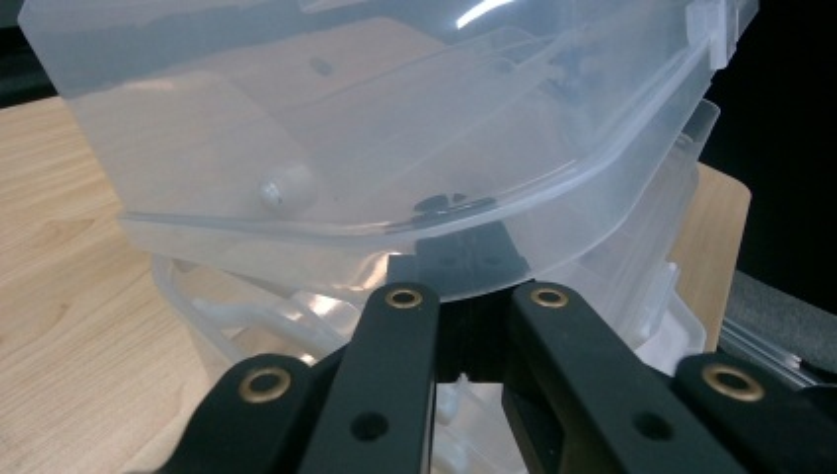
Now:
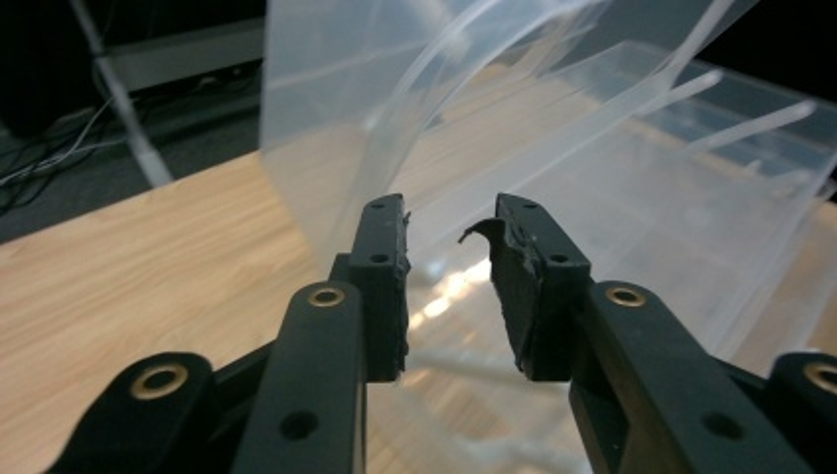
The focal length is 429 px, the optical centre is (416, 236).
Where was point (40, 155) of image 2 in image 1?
out of view
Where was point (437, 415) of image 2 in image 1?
hidden
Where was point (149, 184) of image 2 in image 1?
out of view
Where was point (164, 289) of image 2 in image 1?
out of view
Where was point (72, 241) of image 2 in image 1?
out of view
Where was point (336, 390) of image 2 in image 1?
on the gripper
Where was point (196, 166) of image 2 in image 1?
hidden
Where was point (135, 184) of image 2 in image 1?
out of view
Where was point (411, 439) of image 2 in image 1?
hidden
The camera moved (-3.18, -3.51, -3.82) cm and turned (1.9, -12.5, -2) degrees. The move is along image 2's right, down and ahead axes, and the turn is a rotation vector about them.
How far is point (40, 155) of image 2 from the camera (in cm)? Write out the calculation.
In image 1: out of view, so can't triangulate
Depth by eye ~ 160.8 cm
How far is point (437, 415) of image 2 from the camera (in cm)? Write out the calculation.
In image 1: hidden, so can't triangulate
Depth by eye ~ 30.0 cm
